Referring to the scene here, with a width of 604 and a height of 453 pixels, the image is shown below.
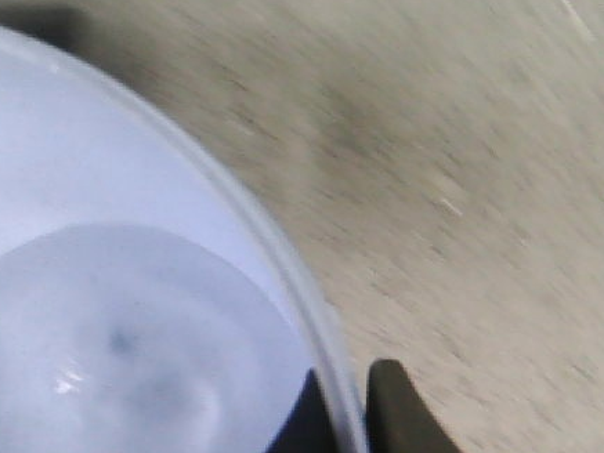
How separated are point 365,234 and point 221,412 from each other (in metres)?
0.13

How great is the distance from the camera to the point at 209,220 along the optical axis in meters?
0.14

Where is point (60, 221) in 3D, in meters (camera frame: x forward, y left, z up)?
(0.153, 0.052, 0.001)

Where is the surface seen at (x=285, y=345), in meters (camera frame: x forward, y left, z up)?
(0.149, 0.004, -0.026)

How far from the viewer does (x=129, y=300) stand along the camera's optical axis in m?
0.15

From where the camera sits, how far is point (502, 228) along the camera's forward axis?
25.7 cm

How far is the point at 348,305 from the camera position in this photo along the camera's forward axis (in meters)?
0.26

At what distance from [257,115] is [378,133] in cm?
5.2

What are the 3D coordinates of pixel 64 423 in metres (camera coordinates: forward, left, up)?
(0.158, 0.053, -0.044)

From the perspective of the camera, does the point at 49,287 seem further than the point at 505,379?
No

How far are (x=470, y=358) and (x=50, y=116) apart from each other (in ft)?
0.57

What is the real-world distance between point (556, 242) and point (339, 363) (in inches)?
6.72

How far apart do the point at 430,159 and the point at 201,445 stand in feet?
0.51

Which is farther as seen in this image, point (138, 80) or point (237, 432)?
point (138, 80)

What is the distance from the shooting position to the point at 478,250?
257 millimetres

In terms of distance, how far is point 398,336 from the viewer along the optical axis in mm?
255

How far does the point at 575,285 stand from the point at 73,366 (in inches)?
7.03

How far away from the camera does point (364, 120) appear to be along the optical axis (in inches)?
10.95

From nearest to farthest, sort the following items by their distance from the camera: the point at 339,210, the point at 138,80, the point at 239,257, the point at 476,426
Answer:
the point at 239,257 → the point at 476,426 → the point at 339,210 → the point at 138,80

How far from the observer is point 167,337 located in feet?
0.51

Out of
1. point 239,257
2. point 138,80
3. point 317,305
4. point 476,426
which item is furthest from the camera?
point 138,80

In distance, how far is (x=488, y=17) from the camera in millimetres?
275

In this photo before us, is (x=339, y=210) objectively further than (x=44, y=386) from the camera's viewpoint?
Yes
